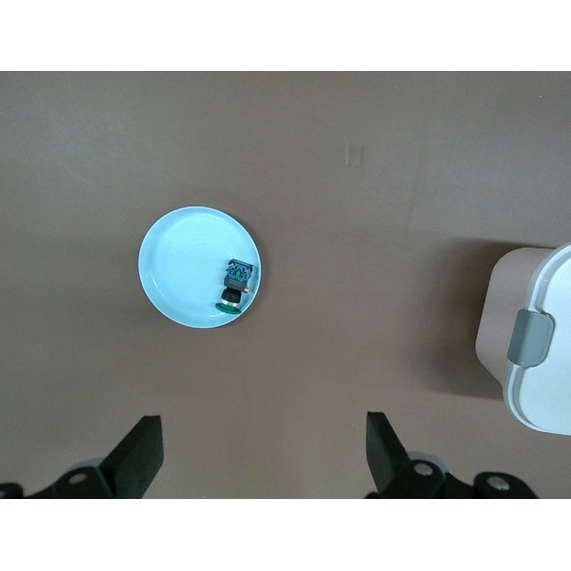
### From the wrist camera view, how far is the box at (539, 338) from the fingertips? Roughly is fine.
My estimate: 36 centimetres.

